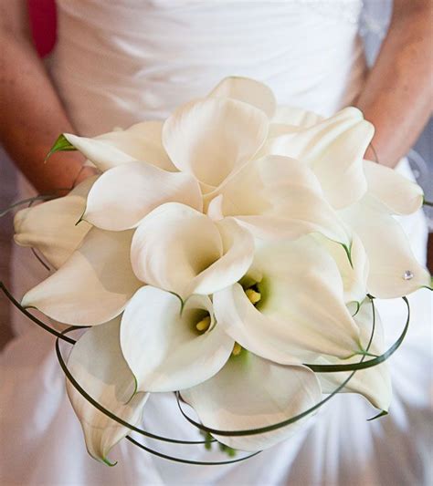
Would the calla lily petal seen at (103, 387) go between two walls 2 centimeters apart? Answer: no
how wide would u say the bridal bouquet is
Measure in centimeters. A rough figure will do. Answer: roughly 26 centimeters
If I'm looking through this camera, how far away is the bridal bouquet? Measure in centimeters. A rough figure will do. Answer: roughly 60 centimeters
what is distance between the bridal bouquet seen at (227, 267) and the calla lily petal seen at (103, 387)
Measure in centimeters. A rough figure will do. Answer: roughly 12 centimeters
